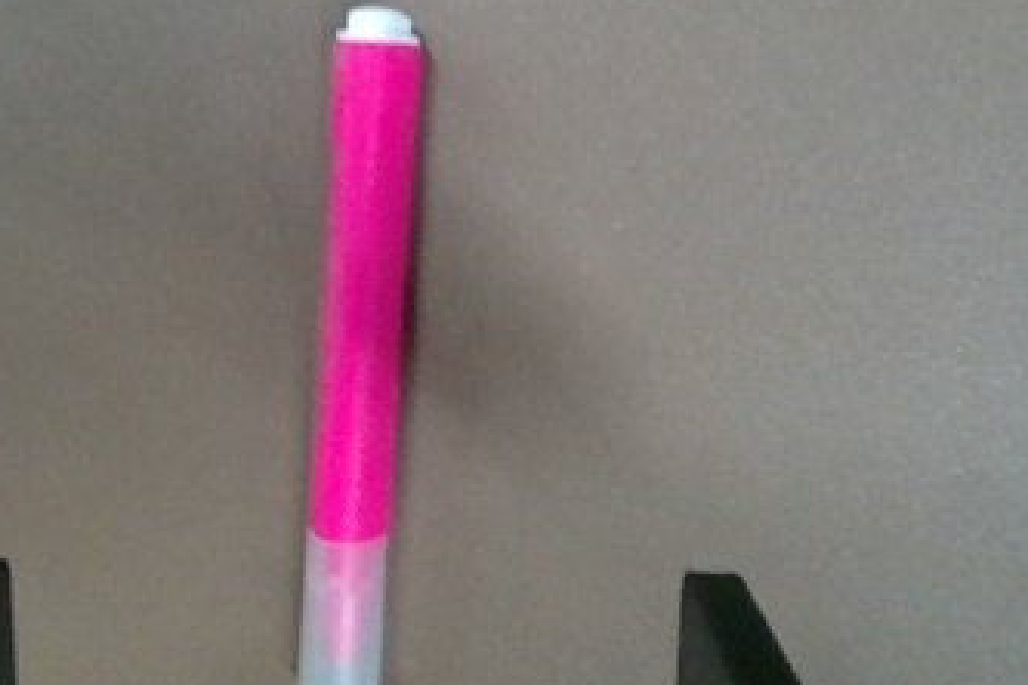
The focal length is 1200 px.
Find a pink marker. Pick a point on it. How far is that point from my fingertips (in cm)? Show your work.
Where the fingertips would meet: pixel (348, 647), depth: about 16.4 cm
Pink marker: pixel (375, 60), depth: about 21.2 cm
Ahead = object depth - fingertip depth = 21.2 - 16.4 = 4.8 cm
Right of the fingertips: about 0.2 cm
Down from the fingertips: about -8.6 cm
Distance = sqrt(ahead^2 + right^2 + down^2) = sqrt(4.8^2 + 0.2^2 + (-8.6)^2) = 9.9 cm
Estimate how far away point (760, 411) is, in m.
0.214
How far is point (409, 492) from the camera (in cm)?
22.6
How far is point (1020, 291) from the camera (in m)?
0.205
